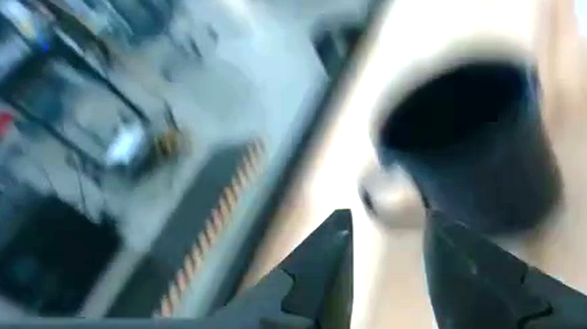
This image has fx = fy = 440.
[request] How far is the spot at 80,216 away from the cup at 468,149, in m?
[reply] 2.4 meters
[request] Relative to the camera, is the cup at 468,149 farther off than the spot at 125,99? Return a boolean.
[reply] false
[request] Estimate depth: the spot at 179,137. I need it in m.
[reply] 2.9 meters
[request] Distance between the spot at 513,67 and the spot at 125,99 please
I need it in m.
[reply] 3.3 meters
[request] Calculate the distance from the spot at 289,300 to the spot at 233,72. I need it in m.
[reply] 3.1 meters
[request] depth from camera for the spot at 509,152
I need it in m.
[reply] 0.2 meters
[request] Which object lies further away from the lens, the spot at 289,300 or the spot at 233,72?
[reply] the spot at 233,72
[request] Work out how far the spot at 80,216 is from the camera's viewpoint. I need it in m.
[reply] 2.3 meters
